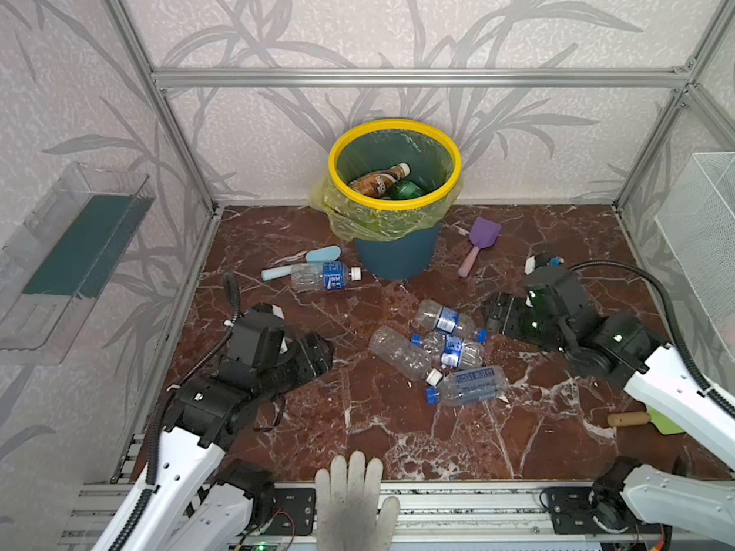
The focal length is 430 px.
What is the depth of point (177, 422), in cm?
48.7
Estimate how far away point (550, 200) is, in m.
1.28
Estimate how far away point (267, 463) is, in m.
0.80
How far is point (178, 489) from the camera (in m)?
0.45
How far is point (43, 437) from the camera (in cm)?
70.2
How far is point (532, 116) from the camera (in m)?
1.08
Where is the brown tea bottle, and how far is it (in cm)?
(371, 185), 97.8 cm
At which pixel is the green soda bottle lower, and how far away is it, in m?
(399, 190), 1.031 m
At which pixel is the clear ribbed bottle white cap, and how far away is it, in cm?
(413, 360), 87.7 cm
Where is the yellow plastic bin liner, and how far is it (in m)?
(359, 224), 0.881 m
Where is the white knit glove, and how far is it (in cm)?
(352, 524), 73.6 cm
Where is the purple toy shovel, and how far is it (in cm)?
(485, 232), 116.7 cm
